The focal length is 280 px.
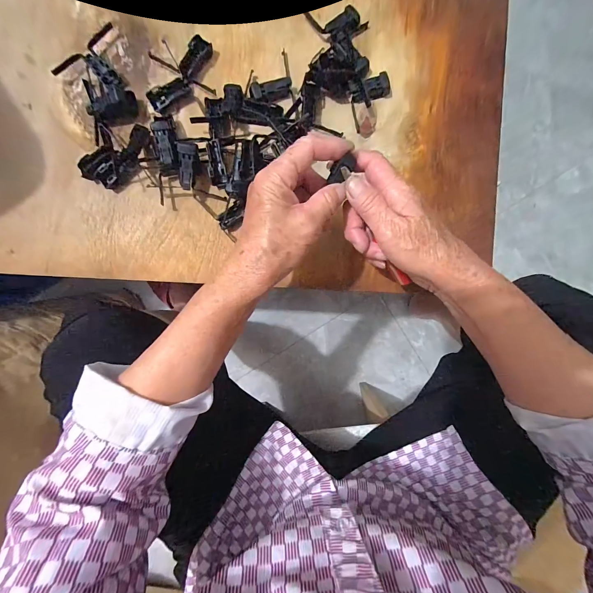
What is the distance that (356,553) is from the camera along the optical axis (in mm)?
199

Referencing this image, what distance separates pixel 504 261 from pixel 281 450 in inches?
28.42

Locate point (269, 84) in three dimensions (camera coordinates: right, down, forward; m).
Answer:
(-0.031, -0.243, 0.316)

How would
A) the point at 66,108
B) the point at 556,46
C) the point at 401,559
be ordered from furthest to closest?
the point at 556,46 → the point at 66,108 → the point at 401,559

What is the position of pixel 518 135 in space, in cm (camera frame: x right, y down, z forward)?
(55.4, -40.3, 68.9)

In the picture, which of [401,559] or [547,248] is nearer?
[401,559]

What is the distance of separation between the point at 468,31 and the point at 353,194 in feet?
0.966

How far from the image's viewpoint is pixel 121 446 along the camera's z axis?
196 millimetres

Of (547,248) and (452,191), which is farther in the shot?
(547,248)

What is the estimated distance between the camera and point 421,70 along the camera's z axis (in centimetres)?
33.0

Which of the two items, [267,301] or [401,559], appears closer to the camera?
[401,559]

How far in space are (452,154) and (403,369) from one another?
533mm

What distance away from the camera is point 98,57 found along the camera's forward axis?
12.33 inches

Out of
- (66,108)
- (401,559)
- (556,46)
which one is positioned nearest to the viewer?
(401,559)

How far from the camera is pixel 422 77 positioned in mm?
330

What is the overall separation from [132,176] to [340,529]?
41.3 centimetres

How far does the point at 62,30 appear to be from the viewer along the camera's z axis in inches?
12.52

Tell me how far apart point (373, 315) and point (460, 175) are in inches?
16.67

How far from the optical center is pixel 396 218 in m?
0.212

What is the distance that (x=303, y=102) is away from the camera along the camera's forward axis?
0.316 m

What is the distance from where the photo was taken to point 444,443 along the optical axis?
337 millimetres

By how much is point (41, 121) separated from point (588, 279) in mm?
1138

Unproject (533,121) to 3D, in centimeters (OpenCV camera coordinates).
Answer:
(58.9, -43.6, 68.7)
